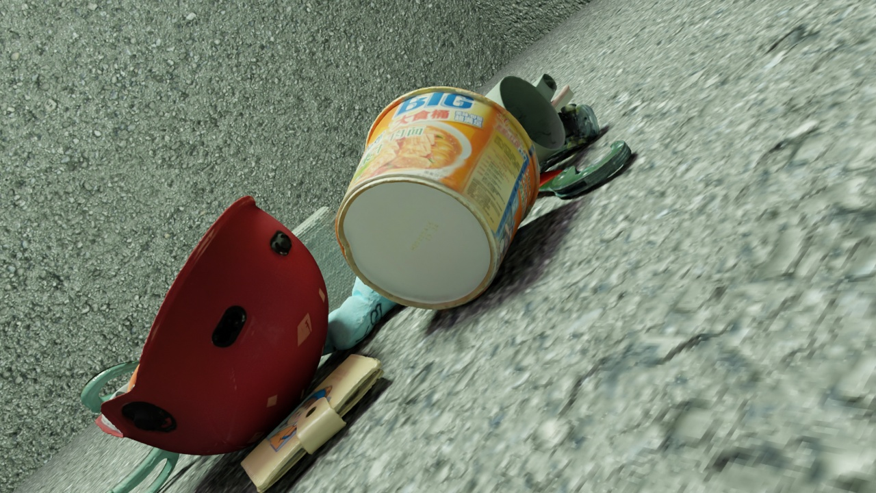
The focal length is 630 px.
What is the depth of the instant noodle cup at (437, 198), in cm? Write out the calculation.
Opposite edges: (488, 98), (382, 296)
Real size: about 17.3 cm
Apparent size = sqrt((488 - 382)^2 + (296 - 98)^2) = 225 px
Depth = focal length * real size / apparent size = 630 * 17.3 / 225 = 48.4 cm
